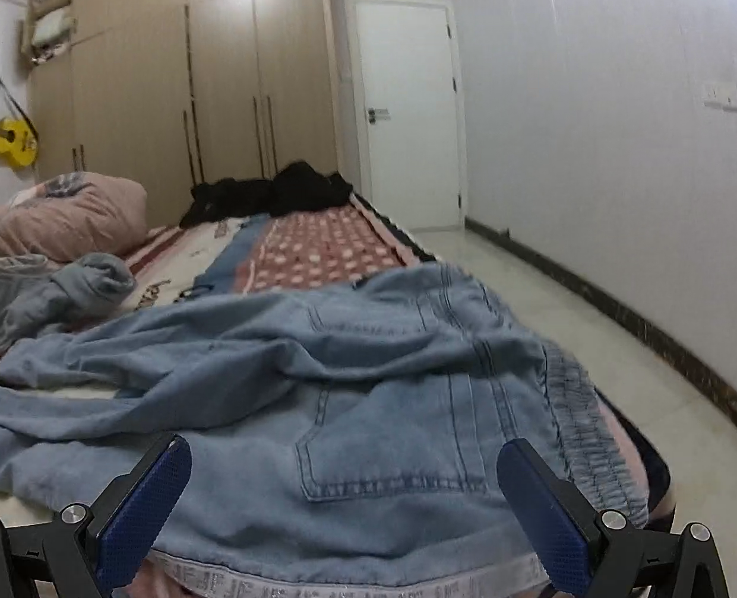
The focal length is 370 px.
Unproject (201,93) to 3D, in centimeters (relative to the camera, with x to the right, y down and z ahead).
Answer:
(-97.7, -128.6, 181.0)

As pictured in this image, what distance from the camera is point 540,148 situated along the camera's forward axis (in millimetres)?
1848

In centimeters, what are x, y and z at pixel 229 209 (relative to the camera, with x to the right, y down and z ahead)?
(-49.4, -33.1, 123.0)

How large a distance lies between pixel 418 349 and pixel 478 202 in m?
2.765

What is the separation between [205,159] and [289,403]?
217.2 centimetres

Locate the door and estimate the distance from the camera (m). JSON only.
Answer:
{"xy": [407, 108], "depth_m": 2.630}

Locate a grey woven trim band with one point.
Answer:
(351, 595)

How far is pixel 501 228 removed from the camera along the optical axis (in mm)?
2518

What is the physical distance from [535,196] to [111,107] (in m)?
2.725

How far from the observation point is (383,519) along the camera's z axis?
176mm

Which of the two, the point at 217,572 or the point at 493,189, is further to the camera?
the point at 493,189

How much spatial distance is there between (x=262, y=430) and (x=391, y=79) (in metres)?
2.928

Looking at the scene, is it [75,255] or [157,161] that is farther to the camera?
[157,161]

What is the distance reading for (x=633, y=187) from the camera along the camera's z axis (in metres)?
1.226

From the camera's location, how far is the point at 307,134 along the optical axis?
6.770 feet

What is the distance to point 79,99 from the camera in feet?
5.177

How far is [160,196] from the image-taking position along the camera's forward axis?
6.544 feet

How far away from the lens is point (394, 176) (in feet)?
9.341

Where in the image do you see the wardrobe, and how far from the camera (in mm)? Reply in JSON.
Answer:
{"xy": [208, 79], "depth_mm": 1782}

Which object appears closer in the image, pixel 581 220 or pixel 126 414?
pixel 126 414
